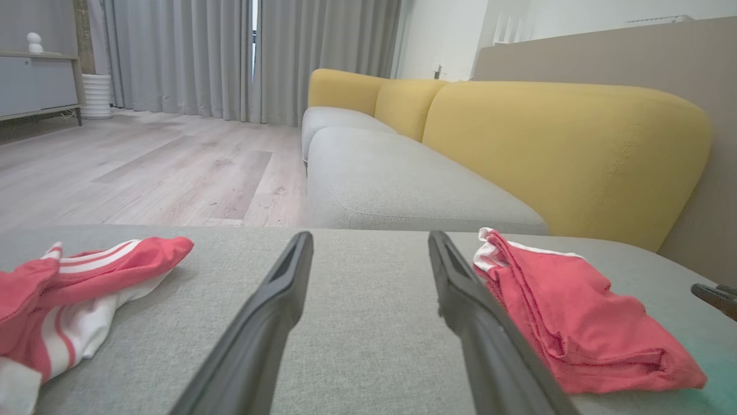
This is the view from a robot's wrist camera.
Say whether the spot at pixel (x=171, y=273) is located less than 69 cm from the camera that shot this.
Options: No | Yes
Yes

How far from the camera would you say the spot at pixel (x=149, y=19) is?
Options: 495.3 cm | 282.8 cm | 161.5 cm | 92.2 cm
282.8 cm

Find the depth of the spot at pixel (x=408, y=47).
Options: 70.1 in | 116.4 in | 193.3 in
116.4 in

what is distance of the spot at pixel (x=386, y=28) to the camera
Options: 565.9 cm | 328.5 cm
328.5 cm

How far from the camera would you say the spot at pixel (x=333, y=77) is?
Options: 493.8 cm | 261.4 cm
261.4 cm

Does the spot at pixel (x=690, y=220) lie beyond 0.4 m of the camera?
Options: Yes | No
Yes

